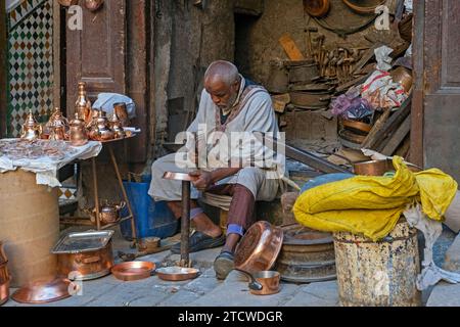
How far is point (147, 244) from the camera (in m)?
5.270
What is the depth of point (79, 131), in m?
4.848
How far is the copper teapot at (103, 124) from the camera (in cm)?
508.2
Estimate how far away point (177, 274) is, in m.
4.508
